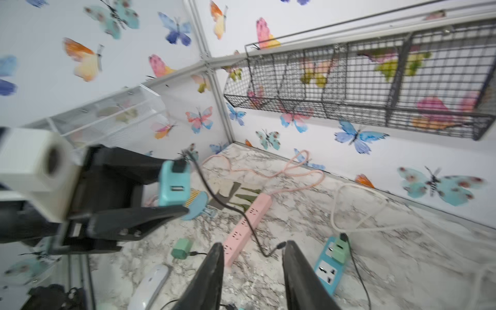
Estimate how far the pink power strip at (238, 238) sits to the left or right of the gripper tips. In mm, please. Use a full sentence. In the left-right direction, the pink power strip at (238, 238) is displaced from the claw by 32 millimeters left.
Looking through the wrist camera, do I go up or down to face the blue power strip at (329, 269) head-on? Use a full sentence. Per the wrist feed, pointing the jaws at the blue power strip at (329, 269) needs a move down.
What depth would a depth sensor at the camera report for the pink power strip at (238, 238)? In mm, please. Use a full sentence. The pink power strip at (238, 238) lies at roughly 477 millimeters from the camera.
What's the spacing between the jaw tips and the teal charger at (174, 188)? In mm, please. Use a full sentence. From the end effector fingertips to the teal charger at (174, 188) it is 96 millimeters.
